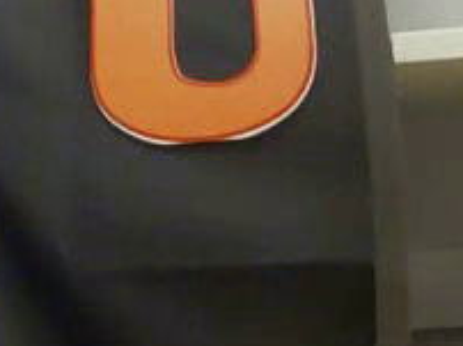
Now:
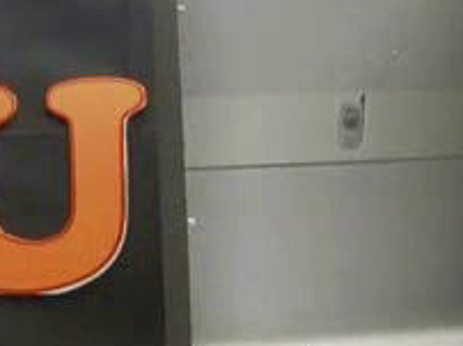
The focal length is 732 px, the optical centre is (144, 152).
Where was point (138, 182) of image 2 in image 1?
[325, 14]
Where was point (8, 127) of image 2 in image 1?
out of view
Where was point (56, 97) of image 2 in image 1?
out of view
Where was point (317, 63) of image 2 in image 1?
out of view
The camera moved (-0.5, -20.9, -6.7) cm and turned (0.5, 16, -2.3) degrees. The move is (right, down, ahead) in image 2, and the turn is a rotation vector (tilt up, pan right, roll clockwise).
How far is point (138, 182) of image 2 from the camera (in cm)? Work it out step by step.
Same point in image 1: (325, 14)
Lens distortion: too large to triangulate
Estimated depth ≈ 90.5 cm
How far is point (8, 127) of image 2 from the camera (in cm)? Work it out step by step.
Same point in image 1: out of view, so can't triangulate
Estimated depth ≈ 92.2 cm
